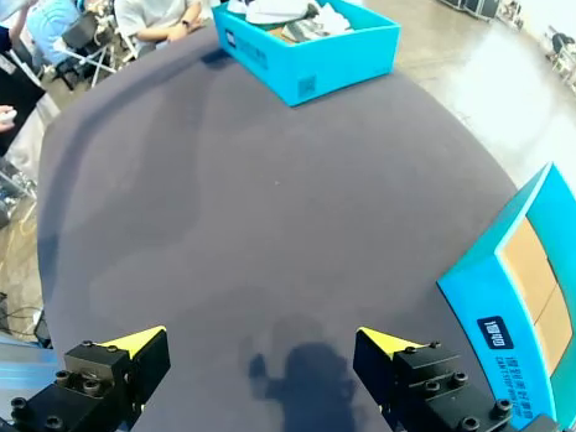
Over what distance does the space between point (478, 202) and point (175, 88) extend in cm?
71.4

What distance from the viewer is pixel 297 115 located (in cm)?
48.2

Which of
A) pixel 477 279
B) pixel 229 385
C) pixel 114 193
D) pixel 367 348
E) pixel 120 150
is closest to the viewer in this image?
pixel 367 348

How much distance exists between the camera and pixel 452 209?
38.7 cm

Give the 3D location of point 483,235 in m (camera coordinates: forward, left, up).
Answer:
(0.354, -0.337, -0.025)

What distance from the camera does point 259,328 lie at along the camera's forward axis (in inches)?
12.65

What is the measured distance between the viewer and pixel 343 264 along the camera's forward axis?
35.6cm

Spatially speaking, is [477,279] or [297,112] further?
[297,112]

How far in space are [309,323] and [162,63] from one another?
792 mm

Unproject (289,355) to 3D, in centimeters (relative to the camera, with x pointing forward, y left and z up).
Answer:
(30.4, -0.5, -18.1)

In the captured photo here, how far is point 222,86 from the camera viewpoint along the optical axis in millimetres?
540

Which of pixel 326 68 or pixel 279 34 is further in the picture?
pixel 279 34

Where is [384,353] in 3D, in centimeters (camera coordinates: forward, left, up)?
(8.6, -3.9, -5.2)

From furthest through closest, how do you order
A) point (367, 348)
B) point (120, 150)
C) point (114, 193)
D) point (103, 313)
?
point (120, 150)
point (114, 193)
point (103, 313)
point (367, 348)

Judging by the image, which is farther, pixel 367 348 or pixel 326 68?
pixel 326 68

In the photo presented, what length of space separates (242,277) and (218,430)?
0.227 meters

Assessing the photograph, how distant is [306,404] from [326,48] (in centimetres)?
56.5

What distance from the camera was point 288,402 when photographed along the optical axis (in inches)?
10.86

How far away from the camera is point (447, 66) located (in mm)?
1897

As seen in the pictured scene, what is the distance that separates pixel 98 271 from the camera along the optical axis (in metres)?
0.358

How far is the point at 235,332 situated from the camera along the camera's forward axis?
0.319m

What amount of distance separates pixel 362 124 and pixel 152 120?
44.8 centimetres
